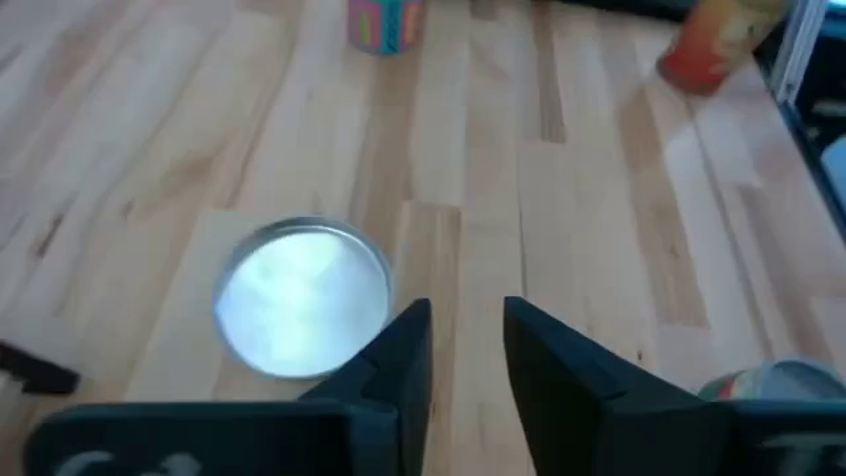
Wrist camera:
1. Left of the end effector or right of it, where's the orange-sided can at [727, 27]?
right
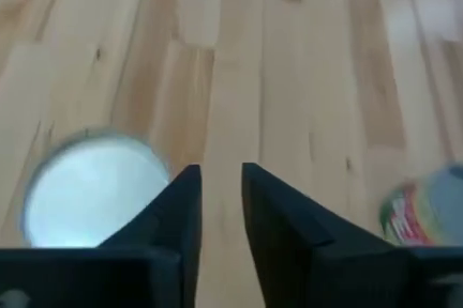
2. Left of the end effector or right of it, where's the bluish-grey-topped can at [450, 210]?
right
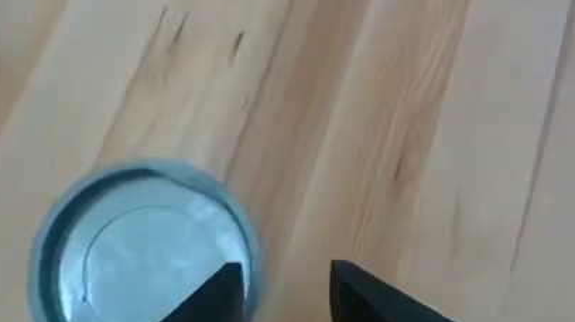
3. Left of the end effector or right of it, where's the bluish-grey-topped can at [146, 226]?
left
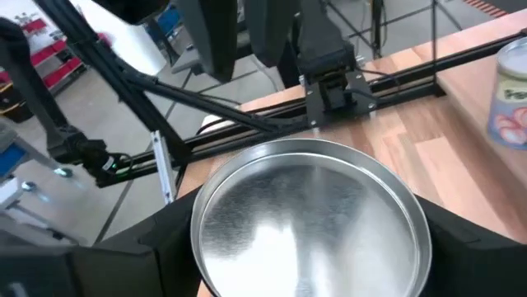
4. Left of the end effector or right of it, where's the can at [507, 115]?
right
